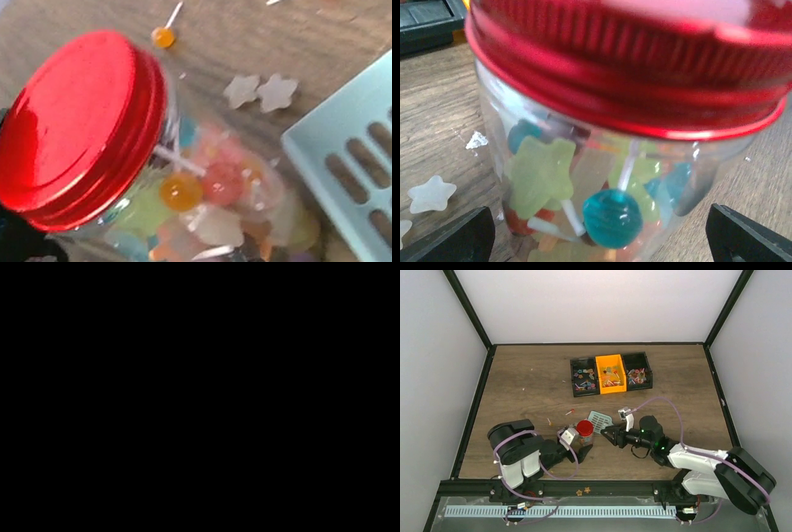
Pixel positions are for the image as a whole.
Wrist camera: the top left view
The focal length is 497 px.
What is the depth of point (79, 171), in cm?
13.0
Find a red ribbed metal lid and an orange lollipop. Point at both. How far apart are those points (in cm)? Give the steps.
Red ribbed metal lid: pixel (81, 127), depth ≈ 13.9 cm
Orange lollipop: pixel (164, 37), depth ≈ 34.0 cm
Gap across the image ≈ 6.4 cm
Depth gap = 34.0 − 13.9 = 20.1 cm
Distance = √(gap across the image² + depth gap²) = √(6.4² + 20.1²) = 21.1 cm
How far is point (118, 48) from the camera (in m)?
0.147
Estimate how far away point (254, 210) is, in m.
0.164
